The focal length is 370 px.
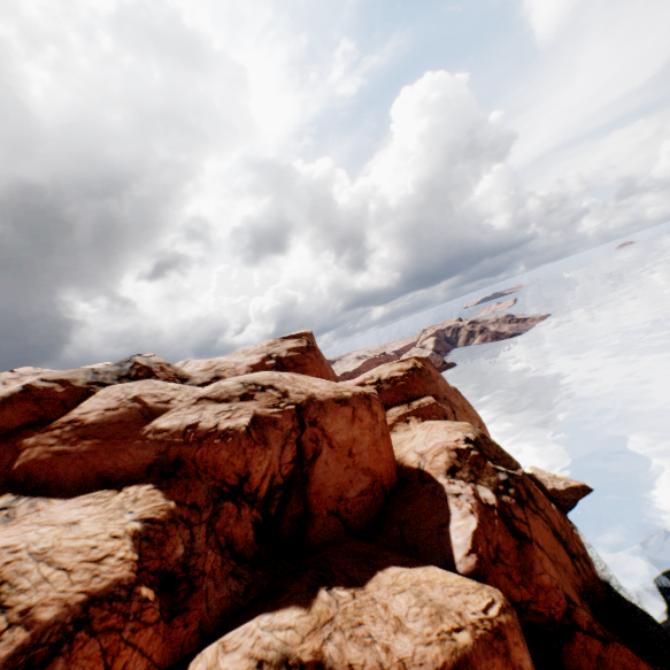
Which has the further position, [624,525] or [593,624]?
[624,525]

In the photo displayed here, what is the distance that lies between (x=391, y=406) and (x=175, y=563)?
32376 mm

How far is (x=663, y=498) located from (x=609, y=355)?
51.0 meters

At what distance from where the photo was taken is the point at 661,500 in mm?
35896

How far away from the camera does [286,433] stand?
23231mm

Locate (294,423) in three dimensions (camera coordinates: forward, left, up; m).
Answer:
(24.00, 2.61, -5.82)

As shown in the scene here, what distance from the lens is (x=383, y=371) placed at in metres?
49.8

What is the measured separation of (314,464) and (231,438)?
651 centimetres

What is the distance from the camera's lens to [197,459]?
2043 cm

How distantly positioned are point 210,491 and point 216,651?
23.4 feet

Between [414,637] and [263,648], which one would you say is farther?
[414,637]

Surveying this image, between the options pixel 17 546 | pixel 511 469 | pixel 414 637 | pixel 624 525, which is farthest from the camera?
pixel 624 525

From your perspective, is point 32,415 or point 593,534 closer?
point 32,415

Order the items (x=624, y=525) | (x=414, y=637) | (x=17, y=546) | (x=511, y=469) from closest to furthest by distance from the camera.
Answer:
1. (x=17, y=546)
2. (x=414, y=637)
3. (x=511, y=469)
4. (x=624, y=525)

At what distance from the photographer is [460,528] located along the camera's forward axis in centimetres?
2135

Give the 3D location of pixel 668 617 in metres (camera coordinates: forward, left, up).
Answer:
(25.88, -23.30, -19.83)

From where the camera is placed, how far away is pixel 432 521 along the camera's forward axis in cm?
2316

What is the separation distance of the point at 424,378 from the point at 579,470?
2146 centimetres

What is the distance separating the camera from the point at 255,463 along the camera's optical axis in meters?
20.9

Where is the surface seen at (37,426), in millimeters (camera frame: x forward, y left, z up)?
(21426, 17210, -5379)

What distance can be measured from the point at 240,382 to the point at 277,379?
300cm

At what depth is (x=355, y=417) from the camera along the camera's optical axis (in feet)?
90.3

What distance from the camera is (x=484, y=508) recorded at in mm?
23663
